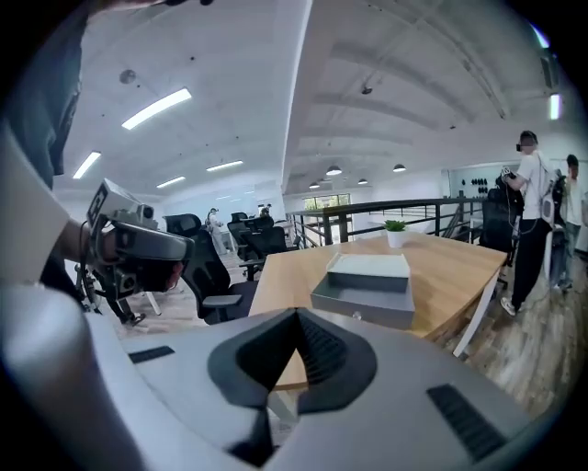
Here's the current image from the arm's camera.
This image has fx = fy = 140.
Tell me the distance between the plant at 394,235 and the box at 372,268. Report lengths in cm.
Looks like 44.8 cm.
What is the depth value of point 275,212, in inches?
Maybe 204.7 in.
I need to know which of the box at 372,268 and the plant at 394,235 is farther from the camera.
The plant is further.
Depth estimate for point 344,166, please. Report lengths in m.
Somewhere near 5.913 m.
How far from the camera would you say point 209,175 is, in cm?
451.9 cm, roughly.
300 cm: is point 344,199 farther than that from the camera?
Yes.
